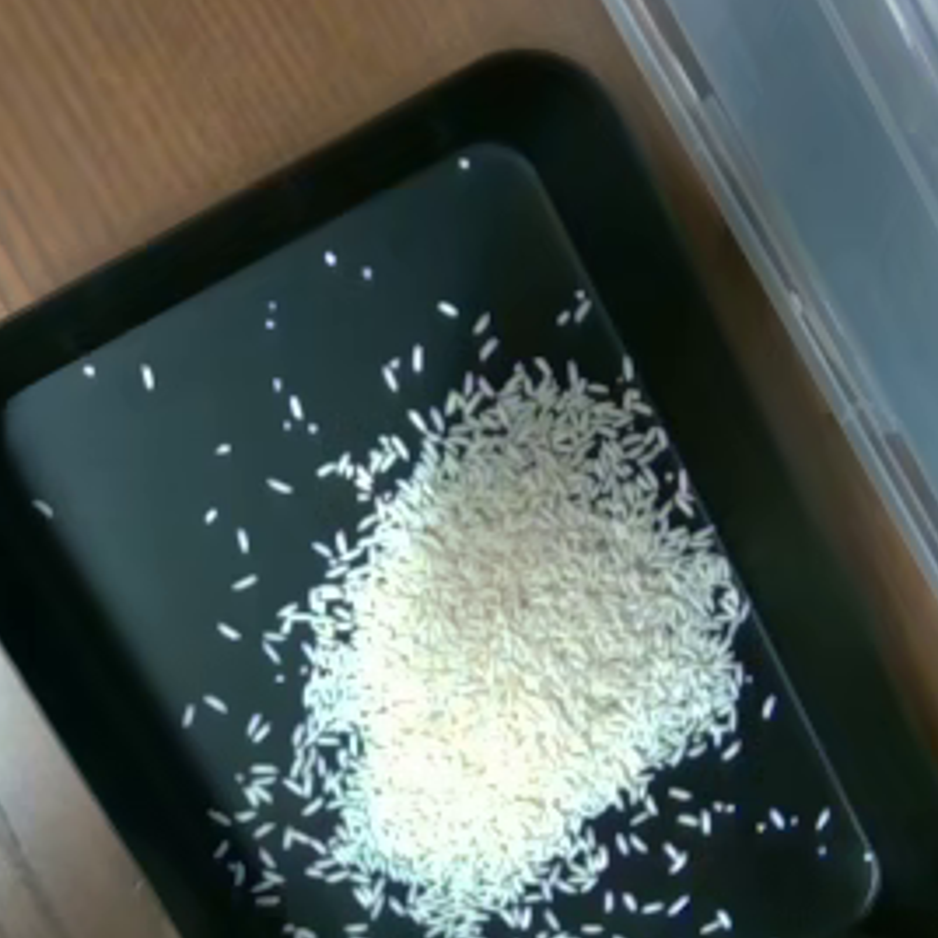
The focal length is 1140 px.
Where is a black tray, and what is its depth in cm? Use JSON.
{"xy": [481, 194], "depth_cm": 30.0}
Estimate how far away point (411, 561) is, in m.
0.308
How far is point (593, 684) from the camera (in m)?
0.317
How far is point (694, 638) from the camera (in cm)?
31.9
